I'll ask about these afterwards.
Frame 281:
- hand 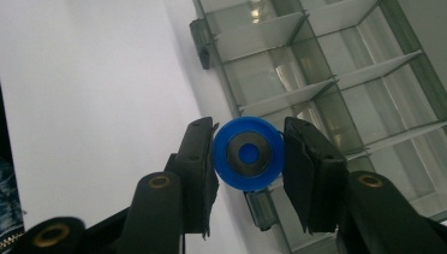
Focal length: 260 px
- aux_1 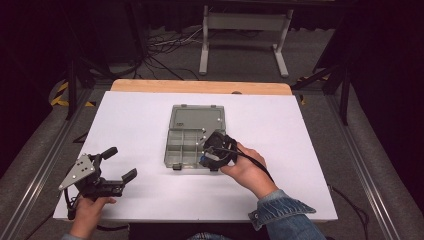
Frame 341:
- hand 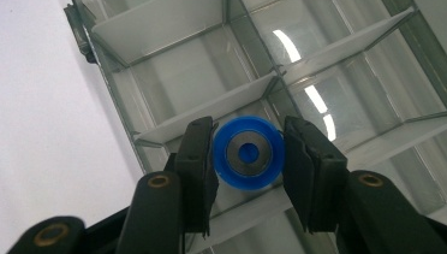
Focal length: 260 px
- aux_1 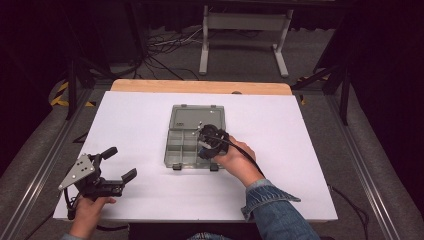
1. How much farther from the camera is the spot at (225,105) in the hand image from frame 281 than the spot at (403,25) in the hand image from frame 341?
8.1 cm
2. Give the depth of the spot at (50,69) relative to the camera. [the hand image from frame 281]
About 19.7 cm
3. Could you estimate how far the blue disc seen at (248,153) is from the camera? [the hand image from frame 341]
About 9.3 cm
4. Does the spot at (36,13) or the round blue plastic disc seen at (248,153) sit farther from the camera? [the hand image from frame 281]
The spot at (36,13)
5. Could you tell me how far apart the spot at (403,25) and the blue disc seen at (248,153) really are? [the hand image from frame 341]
About 9.4 cm
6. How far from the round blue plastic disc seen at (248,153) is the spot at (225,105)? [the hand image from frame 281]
About 10.7 cm
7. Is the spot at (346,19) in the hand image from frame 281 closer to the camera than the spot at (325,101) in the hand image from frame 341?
No
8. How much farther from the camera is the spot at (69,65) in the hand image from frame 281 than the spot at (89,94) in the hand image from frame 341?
5.2 cm
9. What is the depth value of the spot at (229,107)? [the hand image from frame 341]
About 12.7 cm
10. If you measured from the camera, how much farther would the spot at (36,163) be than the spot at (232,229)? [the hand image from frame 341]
About 4.3 cm
